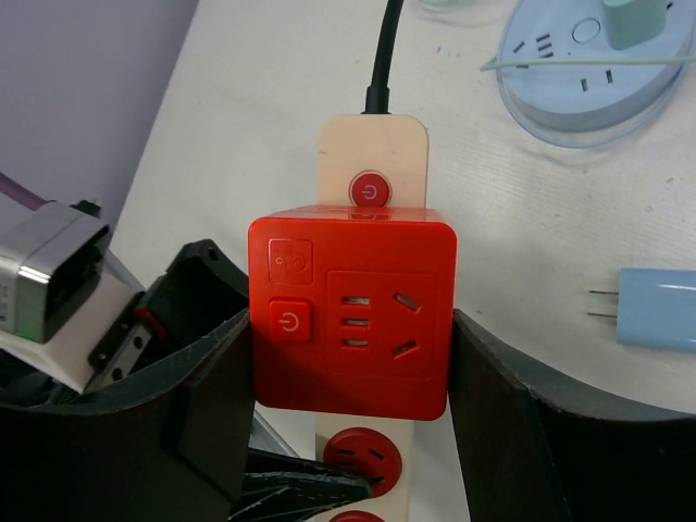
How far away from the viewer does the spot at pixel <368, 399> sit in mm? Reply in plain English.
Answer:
The image puts the spot at pixel <368, 399> at a depth of 127 mm.
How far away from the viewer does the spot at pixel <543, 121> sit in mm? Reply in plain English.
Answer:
The image puts the spot at pixel <543, 121> at a depth of 272 mm.
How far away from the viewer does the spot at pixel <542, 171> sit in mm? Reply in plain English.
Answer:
The image puts the spot at pixel <542, 171> at a depth of 279 mm.
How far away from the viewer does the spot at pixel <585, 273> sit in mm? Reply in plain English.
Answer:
The image puts the spot at pixel <585, 273> at a depth of 259 mm.
